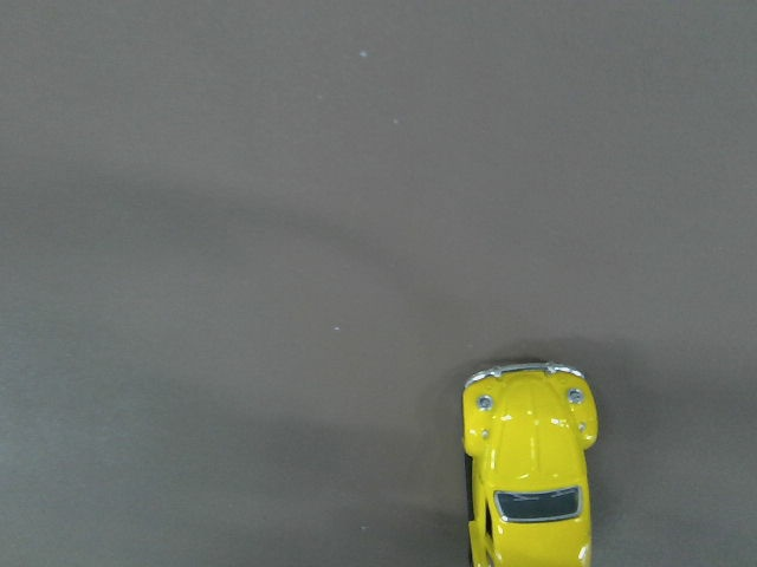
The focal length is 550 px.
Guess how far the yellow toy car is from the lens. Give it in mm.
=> 195 millimetres
